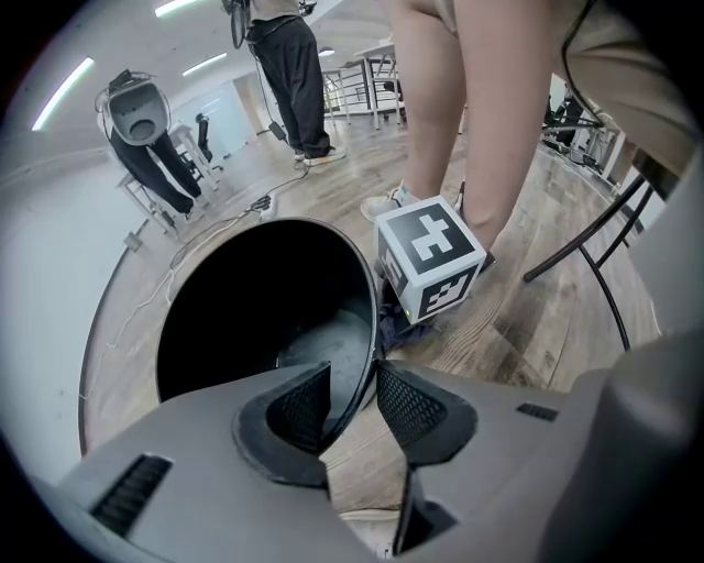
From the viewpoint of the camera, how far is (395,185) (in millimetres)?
631

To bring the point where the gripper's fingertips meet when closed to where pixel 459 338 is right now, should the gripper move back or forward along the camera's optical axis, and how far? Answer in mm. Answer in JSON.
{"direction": "forward", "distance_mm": 180}

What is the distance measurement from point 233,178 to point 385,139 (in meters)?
1.531

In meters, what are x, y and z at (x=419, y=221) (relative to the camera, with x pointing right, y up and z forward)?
(0.051, 0.046, 0.118)

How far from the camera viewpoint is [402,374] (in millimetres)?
89

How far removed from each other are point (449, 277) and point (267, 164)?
71.68 inches

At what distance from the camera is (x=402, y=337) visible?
261mm

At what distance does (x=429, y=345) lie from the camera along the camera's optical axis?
296mm

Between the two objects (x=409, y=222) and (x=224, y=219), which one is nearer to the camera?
(x=409, y=222)

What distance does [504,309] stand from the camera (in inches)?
11.66

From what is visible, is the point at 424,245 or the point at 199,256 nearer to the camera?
the point at 424,245

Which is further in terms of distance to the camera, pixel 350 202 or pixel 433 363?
pixel 350 202

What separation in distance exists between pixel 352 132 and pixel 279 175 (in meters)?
1.019

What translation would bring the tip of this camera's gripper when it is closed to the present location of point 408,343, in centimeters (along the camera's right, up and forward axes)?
(10.1, -7.1, 19.6)

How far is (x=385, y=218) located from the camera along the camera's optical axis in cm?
12.4

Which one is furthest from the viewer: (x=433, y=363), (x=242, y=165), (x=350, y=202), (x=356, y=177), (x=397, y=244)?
(x=242, y=165)

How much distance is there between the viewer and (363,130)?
4.496ft

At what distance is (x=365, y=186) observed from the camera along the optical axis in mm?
664

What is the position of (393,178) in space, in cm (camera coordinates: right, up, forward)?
(18.1, 46.0, 66.7)

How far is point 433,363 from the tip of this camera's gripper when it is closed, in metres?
0.244

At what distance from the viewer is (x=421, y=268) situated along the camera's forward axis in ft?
0.348

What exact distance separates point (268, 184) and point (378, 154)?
2.401 feet

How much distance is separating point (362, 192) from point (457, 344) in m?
0.625

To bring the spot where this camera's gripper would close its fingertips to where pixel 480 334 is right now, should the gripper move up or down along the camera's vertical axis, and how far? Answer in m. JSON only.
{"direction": "down", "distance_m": 0.058}

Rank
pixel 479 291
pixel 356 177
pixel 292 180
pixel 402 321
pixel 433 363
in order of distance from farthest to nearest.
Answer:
pixel 292 180 → pixel 356 177 → pixel 479 291 → pixel 433 363 → pixel 402 321

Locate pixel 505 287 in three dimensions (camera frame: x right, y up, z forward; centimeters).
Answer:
(37.1, -1.6, 32.0)

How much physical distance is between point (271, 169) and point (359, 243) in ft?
4.078
